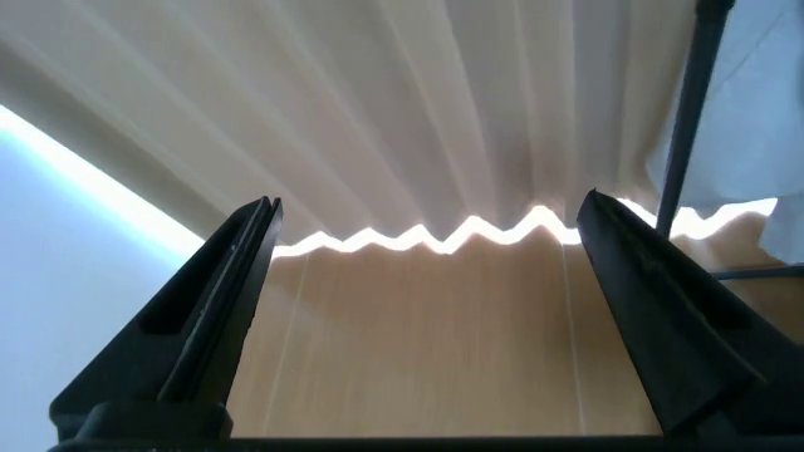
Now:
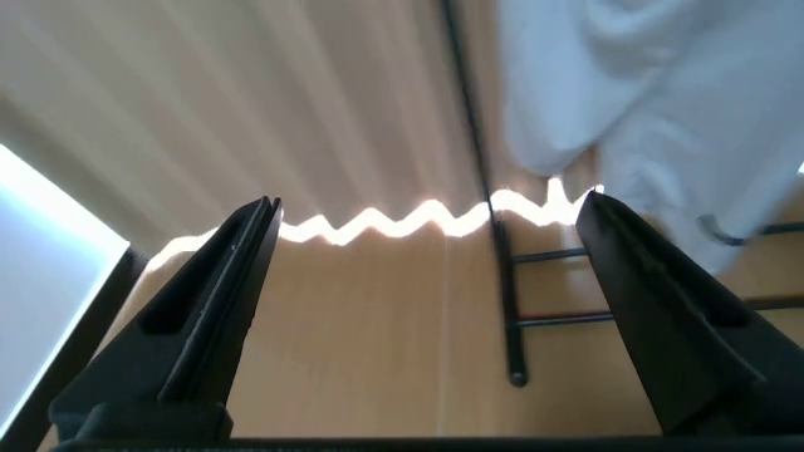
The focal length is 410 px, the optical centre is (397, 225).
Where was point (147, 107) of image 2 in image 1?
[265, 142]
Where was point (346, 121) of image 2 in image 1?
[473, 149]
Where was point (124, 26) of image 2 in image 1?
[255, 73]
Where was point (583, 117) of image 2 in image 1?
[779, 172]
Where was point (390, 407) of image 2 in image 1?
[523, 429]
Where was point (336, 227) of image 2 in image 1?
[439, 238]
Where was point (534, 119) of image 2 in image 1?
[707, 164]
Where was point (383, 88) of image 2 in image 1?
[522, 120]
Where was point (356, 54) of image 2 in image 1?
[501, 90]
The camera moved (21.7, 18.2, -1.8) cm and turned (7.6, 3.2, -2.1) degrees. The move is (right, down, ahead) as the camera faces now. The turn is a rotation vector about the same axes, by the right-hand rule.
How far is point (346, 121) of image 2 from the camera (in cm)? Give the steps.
Same point in image 1: (473, 149)
Lens distortion: small
Corrected for the turn = (473, 149) rotated by (-7.6, -3.2, 2.1) degrees = (450, 207)
Shift in x = 450 - 346 = 104 px
Pixels from centre = 450 - 397 = 53 px
Depth = (focal length * move right - pixels from centre * move ahead) / shift = (410 * 21.7 - 53 * (-1.8)) / 104 = (8897 - (-95.4)) / 104 = 8992.4 / 104 = 86.5 cm
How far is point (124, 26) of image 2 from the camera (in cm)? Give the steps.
Same point in image 1: (255, 73)
Lens distortion: small
Corrected for the turn = (255, 73) rotated by (-7.6, -3.2, 2.1) degrees = (240, 125)
Shift in x = 240 - 124 = 116 px
Pixels from centre = 240 - 397 = -157 px
Depth = (focal length * move right - pixels from centre * move ahead) / shift = (410 * 21.7 - (-157) * (-1.8)) / 116 = (8897 - 282.6) / 116 = 8614.4 / 116 = 74.3 cm
